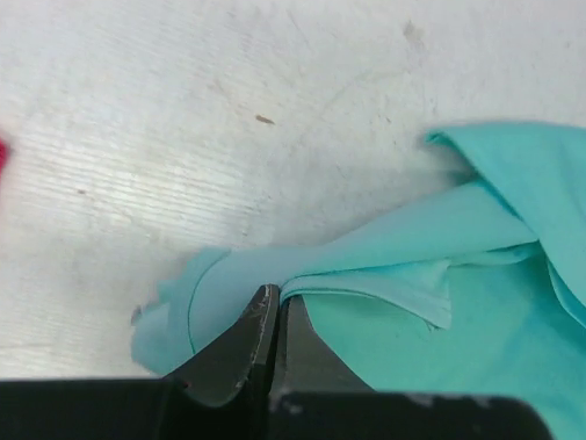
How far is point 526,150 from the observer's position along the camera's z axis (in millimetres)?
339

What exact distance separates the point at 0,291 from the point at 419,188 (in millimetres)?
282

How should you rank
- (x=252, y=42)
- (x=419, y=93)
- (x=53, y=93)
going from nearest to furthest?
(x=53, y=93) < (x=252, y=42) < (x=419, y=93)

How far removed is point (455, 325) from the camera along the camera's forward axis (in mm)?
328

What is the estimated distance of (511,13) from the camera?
0.359m

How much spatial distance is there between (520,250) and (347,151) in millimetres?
147

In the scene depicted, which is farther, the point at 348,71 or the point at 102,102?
the point at 348,71

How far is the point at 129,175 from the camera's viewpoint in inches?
11.22

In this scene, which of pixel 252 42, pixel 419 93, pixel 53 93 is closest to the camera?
pixel 53 93

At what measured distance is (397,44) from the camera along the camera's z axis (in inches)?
13.13

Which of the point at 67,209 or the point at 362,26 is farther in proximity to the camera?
the point at 362,26

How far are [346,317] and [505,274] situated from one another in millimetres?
135

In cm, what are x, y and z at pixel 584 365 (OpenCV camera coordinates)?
(22.8, 11.3, 34.6)

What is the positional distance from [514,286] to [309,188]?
6.92 inches

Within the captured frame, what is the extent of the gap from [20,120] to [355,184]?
214 mm

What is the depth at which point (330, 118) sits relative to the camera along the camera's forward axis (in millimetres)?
320

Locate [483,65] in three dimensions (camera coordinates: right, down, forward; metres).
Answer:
(0.145, -0.117, 0.352)

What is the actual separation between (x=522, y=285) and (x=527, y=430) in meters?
0.354

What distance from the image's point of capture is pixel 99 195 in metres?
0.280

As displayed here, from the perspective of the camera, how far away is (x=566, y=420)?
0.339 meters

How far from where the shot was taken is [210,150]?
0.298 metres

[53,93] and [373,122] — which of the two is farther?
[373,122]

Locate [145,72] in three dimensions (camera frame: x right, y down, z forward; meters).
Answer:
(-0.092, -0.091, 0.289)
